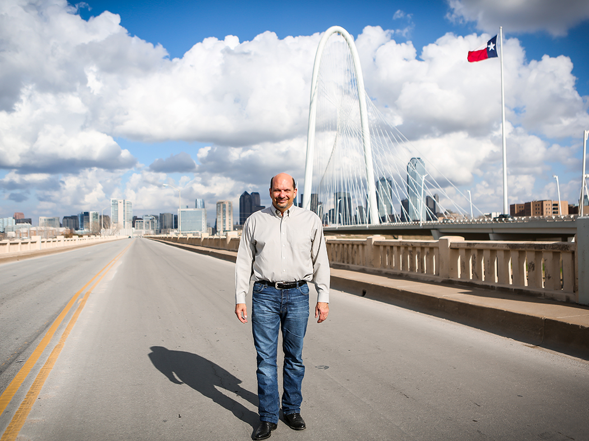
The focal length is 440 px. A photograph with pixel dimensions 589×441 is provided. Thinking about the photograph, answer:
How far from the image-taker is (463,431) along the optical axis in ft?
10.8

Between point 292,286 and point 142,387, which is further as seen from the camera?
point 142,387

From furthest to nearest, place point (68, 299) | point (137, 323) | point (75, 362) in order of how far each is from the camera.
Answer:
point (68, 299)
point (137, 323)
point (75, 362)

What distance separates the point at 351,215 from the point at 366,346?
5316 cm

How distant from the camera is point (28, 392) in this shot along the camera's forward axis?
4.16 meters

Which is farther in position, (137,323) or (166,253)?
(166,253)

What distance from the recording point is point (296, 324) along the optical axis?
3.46 m

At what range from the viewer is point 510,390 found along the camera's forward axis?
4.08 metres

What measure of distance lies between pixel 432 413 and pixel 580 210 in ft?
155

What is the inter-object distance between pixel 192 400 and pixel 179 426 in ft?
1.74

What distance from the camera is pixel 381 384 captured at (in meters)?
4.30

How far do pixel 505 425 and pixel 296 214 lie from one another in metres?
2.29

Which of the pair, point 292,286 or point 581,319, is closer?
point 292,286

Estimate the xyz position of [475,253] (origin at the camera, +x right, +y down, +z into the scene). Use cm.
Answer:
(369, 67, 902)

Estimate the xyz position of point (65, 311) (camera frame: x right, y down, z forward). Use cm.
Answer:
(-442, 176, 855)

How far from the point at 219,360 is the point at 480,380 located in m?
2.84

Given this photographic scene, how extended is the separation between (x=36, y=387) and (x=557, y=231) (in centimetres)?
4245

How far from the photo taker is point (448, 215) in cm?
6692

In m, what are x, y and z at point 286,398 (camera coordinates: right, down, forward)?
(-0.06, 1.42, 3.52)

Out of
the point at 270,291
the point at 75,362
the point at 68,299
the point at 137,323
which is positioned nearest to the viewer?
the point at 270,291

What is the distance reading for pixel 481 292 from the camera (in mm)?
8262

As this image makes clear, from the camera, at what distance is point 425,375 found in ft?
15.0

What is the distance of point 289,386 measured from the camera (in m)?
3.50
